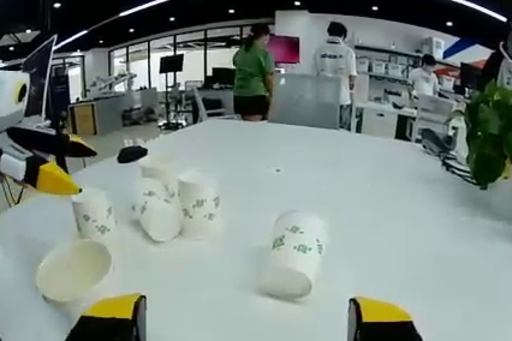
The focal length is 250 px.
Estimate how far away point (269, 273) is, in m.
0.249
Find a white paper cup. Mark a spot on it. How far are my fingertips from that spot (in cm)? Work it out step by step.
Where the fingertips would meet: pixel (266, 282), depth ≈ 12.8 cm
White paper cup: pixel (200, 196), depth ≈ 34.1 cm
Ahead = object depth − fingertip depth = 34.1 − 12.8 = 21.3 cm
Right of the fingertips ≈ -7.4 cm
Down from the fingertips ≈ -3.3 cm
Total distance = √(ahead² + right² + down²) = √(21.3² + (-7.4)² + (-3.3)²) = 22.8 cm
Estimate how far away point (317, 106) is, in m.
1.532
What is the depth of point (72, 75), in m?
4.639
